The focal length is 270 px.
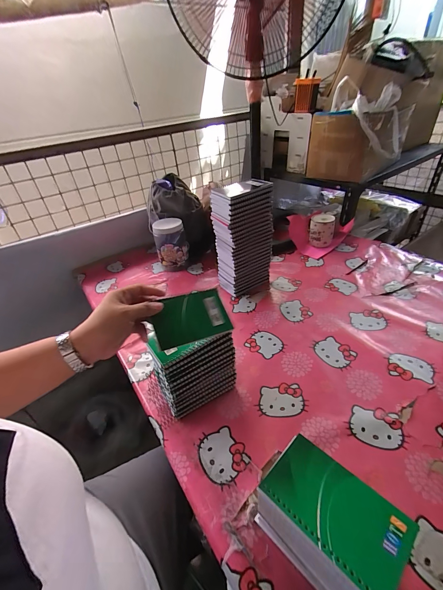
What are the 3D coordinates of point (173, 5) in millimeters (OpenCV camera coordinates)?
(-110, -662, 621)

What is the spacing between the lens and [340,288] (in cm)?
77.1

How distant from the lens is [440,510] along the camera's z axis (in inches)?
14.35

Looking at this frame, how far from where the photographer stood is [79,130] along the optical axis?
185.0 cm

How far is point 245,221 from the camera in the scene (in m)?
0.665

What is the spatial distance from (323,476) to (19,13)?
2016 millimetres

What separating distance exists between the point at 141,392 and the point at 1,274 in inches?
25.93

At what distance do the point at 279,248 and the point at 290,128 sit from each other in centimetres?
53.5

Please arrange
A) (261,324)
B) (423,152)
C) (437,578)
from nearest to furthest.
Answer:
(437,578), (261,324), (423,152)

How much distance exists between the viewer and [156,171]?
40.31 inches

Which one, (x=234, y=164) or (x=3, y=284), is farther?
(x=234, y=164)

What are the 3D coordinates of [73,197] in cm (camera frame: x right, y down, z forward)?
(-48.6, -32.2, 89.3)

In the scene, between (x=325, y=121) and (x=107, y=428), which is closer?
(x=325, y=121)

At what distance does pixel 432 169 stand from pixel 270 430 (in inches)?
67.27

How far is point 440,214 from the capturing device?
4.974ft

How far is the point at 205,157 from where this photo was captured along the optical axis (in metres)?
1.141

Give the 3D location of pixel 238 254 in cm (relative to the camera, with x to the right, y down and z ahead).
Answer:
(4.6, -10.6, 71.6)

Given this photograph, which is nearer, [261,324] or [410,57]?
[261,324]

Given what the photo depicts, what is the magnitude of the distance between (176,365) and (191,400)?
10.2cm

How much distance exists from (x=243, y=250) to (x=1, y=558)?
2.136ft

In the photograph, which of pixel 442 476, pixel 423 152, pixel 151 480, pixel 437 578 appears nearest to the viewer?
pixel 437 578

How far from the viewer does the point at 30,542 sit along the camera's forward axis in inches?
6.50

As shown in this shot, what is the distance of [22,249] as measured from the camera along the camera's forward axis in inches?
34.31
